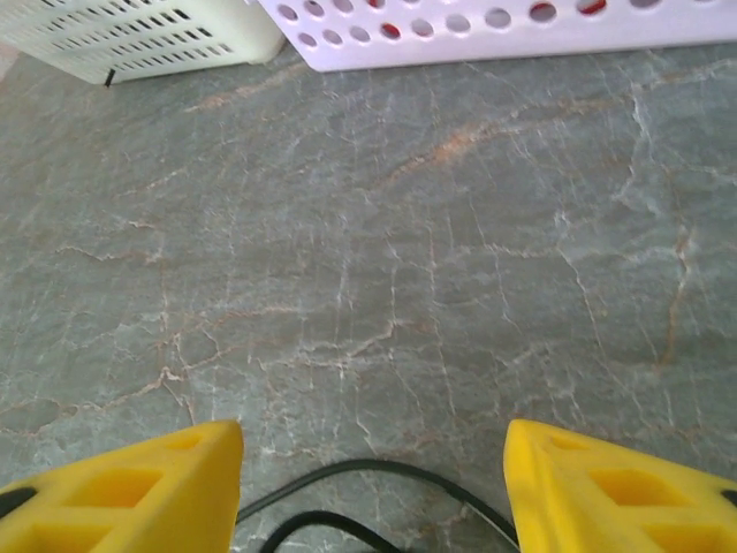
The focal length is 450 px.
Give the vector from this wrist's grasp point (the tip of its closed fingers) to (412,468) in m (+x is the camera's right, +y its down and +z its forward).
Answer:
(0.011, 0.021, 0.036)

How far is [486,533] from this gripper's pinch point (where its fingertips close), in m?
0.05

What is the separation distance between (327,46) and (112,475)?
18.8 cm

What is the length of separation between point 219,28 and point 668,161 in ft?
0.68

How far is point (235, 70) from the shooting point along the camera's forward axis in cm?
26.8

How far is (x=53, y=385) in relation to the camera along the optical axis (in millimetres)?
221

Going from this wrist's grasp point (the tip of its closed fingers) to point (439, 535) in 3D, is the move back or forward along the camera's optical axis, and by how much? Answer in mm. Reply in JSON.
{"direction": "forward", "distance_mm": 27}

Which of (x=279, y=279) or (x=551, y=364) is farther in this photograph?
(x=279, y=279)

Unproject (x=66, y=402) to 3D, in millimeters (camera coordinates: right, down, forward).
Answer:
(-146, 62, 211)

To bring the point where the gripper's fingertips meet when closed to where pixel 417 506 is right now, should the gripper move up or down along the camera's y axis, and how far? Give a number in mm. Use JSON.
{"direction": "down", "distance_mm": 30}

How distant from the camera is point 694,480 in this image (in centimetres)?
6.6

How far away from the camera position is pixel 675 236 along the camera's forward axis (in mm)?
125

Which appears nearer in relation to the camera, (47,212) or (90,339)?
(90,339)

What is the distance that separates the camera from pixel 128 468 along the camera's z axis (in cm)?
7.0

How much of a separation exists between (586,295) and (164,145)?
24.8cm

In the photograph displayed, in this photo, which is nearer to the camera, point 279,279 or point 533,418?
point 533,418

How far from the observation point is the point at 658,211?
0.425 feet

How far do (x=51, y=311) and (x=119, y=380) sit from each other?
0.09m

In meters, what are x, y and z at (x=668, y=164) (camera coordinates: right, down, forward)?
(0.088, -0.032, 0.133)

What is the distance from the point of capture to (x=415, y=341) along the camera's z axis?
5.75 inches

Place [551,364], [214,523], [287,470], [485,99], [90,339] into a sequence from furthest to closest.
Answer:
[90,339]
[485,99]
[287,470]
[551,364]
[214,523]

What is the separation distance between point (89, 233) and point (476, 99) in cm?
23.2

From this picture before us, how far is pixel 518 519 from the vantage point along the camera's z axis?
0.09 metres

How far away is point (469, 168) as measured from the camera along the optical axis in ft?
0.54

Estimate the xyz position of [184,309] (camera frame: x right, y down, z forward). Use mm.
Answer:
(-84, 16, 201)

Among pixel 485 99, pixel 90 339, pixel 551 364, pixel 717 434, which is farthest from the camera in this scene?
pixel 90 339

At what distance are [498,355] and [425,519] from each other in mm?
50
